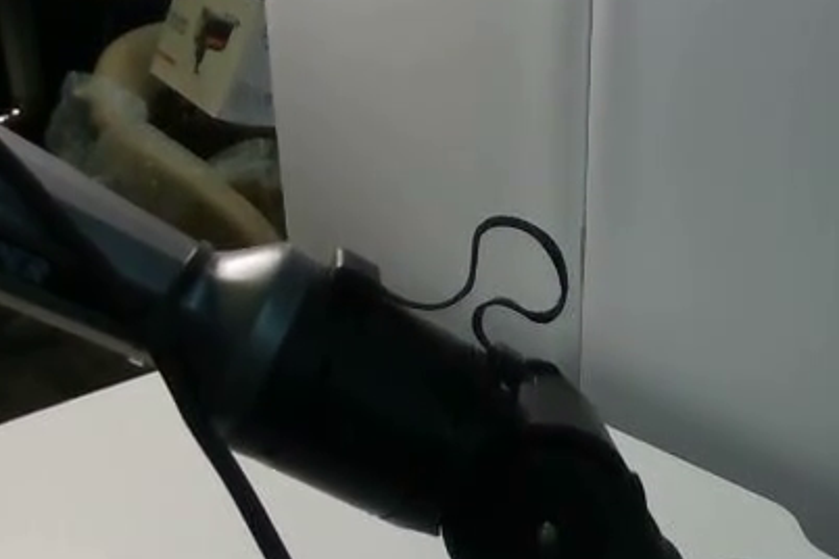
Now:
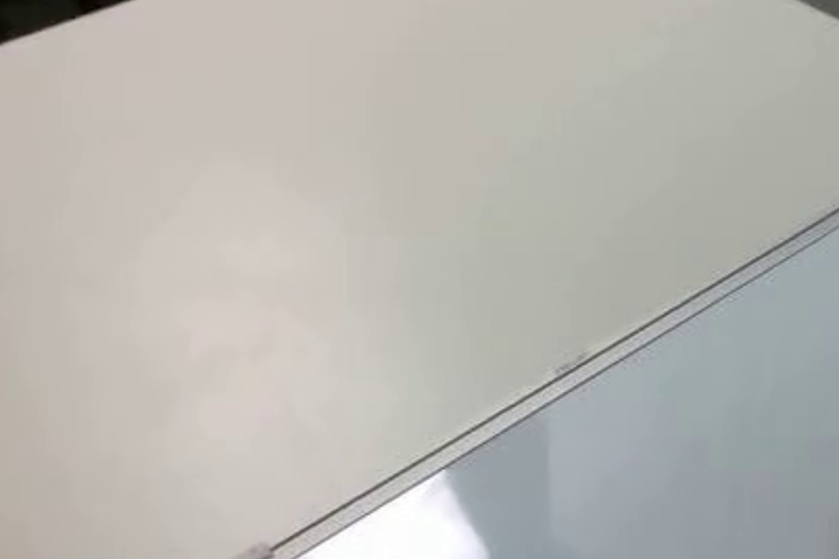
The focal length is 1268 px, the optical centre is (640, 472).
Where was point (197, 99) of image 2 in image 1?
[19, 540]
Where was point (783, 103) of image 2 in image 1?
hidden
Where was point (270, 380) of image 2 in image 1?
out of view
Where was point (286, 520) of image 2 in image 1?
out of view
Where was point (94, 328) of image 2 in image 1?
out of view
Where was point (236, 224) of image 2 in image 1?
out of view
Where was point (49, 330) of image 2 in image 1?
out of view
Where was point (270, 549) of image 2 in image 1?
out of view
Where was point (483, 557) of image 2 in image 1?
out of view
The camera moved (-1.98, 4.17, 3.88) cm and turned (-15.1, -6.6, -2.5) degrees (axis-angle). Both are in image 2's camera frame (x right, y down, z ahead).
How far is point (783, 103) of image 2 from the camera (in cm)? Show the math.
Same point in image 1: hidden, so can't triangulate
Estimated depth: about 80.9 cm
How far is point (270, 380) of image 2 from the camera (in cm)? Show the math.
Same point in image 1: out of view, so can't triangulate
Estimated depth: about 62.1 cm
